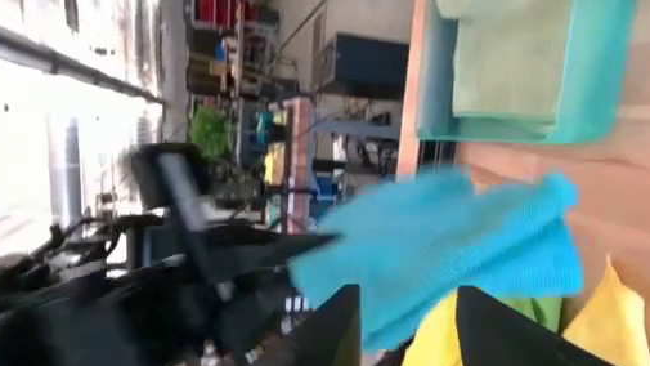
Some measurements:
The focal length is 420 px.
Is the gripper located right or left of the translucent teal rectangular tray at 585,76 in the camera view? left
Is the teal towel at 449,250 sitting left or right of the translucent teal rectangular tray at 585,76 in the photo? left
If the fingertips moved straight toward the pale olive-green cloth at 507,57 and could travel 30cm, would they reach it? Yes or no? no
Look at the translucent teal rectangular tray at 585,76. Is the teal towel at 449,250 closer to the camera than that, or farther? closer
